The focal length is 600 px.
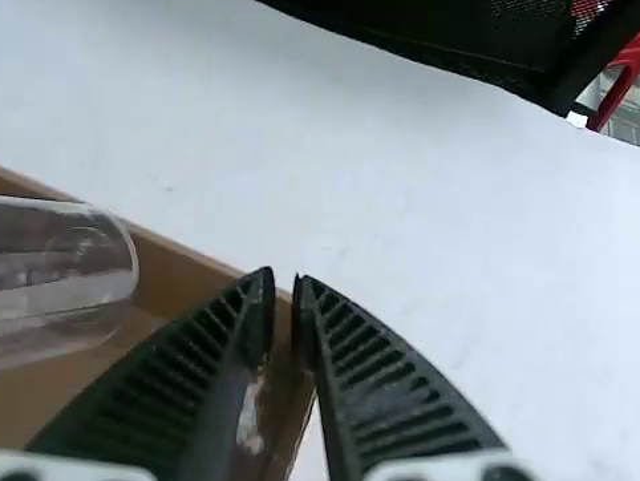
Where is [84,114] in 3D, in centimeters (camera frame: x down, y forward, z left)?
(-6.7, 31.7, 12.6)

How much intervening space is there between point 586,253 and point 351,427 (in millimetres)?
301

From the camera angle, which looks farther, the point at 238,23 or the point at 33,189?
the point at 238,23

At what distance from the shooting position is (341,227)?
1.042ft

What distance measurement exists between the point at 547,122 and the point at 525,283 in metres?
0.145

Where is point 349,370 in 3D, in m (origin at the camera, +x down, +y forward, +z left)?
(0.023, 0.106, -0.005)

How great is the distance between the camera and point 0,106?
1.007 feet

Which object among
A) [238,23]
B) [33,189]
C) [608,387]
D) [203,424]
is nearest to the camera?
[203,424]

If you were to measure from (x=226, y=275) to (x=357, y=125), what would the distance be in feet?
0.555

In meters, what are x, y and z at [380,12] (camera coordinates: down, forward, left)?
(-0.202, 0.523, -0.054)

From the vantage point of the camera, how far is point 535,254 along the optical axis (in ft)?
1.118

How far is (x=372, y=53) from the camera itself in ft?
1.345

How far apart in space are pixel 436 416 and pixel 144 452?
4.3 cm

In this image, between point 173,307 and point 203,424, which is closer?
point 203,424

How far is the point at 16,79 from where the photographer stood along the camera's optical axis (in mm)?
320

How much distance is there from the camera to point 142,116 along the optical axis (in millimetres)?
327

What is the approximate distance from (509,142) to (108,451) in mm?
355

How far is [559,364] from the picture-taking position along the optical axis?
0.302 m

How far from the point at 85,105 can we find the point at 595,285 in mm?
298

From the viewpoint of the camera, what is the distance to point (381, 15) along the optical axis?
1.724 feet

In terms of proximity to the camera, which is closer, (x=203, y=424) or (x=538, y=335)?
(x=203, y=424)

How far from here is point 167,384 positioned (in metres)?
0.101

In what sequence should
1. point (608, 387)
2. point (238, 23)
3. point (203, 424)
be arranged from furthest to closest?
point (238, 23)
point (608, 387)
point (203, 424)
